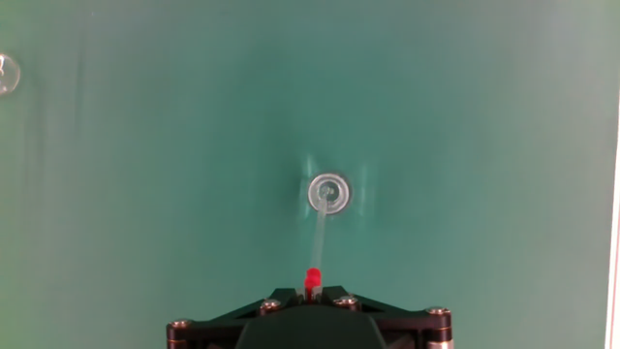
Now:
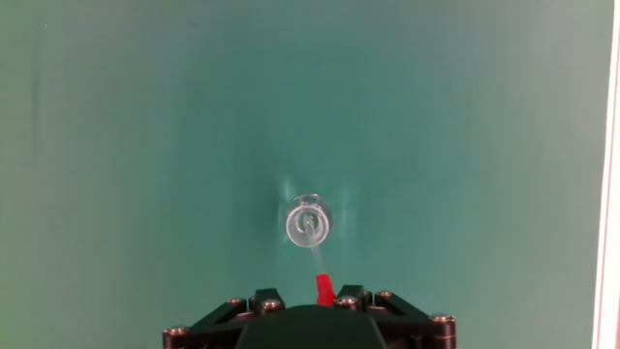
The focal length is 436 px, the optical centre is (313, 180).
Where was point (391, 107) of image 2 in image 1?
[411, 90]
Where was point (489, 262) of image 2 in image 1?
[503, 242]
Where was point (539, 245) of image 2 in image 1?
[552, 227]
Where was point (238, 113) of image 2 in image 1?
[265, 93]
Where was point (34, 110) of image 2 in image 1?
[77, 85]
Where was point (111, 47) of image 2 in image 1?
[151, 30]
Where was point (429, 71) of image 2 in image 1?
[448, 56]
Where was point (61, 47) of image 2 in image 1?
[104, 29]
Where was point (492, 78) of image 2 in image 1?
[509, 64]
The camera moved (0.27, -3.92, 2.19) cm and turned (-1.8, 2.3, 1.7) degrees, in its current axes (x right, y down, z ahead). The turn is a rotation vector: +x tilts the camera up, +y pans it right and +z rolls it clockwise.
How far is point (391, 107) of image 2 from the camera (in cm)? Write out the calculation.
In image 1: (411, 90)
Lens distortion: small
Without the rotation = (411, 90) rotated by (1.8, -2.3, -1.7) degrees = (390, 74)
Disparity in y = 74 − 107 = -33 px
Pixels from centre = 74 − 180 = -106 px
Depth = (focal length × move down − pixels from centre × move ahead) ÷ disparity = (436 × (-3.92) − (-106) × 2.19) ÷ (-33) = (-1709.12 − (-232.14)) ÷ (-33) = -1476.98 ÷ (-33) = 44.8 cm
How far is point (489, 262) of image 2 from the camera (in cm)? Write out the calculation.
In image 1: (503, 242)
Lens distortion: small
Without the rotation = (503, 242) rotated by (1.8, -2.3, -1.7) degrees = (483, 222)
Disparity in y = 222 − 262 = -40 px
Pixels from centre = 222 − 180 = 42 px
Depth = (focal length × move down − pixels from centre × move ahead) ÷ disparity = (436 × (-3.92) − 42 × 2.19) ÷ (-40) = (-1709.12 − 91.98) ÷ (-40) = -1801.1 ÷ (-40) = 45.0 cm
